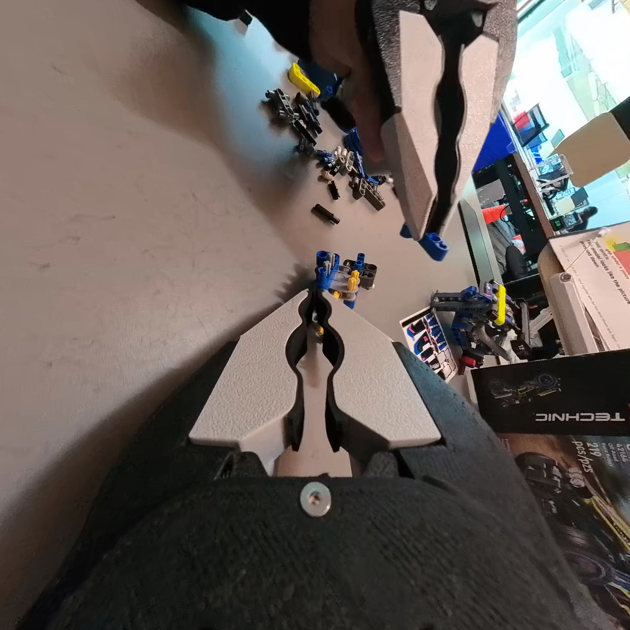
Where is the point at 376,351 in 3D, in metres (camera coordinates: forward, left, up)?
(0.090, -0.021, -0.013)

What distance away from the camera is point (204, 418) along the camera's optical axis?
2.69 inches

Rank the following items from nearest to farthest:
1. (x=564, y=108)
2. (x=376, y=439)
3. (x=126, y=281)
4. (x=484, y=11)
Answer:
(x=376, y=439) → (x=126, y=281) → (x=484, y=11) → (x=564, y=108)

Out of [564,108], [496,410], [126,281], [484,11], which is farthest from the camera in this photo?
[564,108]

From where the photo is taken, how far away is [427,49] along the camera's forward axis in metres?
0.13

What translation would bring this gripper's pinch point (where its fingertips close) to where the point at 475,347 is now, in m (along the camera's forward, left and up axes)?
(0.178, -0.201, -0.055)

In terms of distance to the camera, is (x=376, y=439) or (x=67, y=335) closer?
(x=376, y=439)

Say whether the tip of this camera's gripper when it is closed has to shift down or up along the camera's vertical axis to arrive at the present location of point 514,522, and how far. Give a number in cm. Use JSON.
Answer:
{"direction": "down", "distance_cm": 5.4}

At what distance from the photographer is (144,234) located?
0.398ft

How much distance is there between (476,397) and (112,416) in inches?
13.25

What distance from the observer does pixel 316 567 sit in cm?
4.2

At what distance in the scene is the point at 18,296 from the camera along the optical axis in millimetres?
89

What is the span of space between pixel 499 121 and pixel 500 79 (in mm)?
399

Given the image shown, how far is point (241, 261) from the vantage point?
0.15 meters

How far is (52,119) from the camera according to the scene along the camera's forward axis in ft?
0.36

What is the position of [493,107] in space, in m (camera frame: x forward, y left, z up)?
(0.145, -0.098, 0.114)

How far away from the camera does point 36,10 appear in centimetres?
11.7

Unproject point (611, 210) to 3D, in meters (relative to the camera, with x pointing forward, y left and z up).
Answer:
(4.146, -4.645, 1.634)

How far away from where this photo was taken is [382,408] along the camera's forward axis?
71 millimetres

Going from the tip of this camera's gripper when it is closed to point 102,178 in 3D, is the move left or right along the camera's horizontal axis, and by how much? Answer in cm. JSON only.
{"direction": "left", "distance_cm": 9.4}

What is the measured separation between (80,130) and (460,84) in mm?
183

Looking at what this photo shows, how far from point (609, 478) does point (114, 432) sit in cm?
34.9

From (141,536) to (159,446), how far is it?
2.0cm

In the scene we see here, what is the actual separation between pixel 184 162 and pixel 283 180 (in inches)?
2.81

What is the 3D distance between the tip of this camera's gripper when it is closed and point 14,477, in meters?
0.13

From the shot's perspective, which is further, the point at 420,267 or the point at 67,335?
the point at 420,267

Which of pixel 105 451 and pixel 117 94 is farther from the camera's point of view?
pixel 117 94
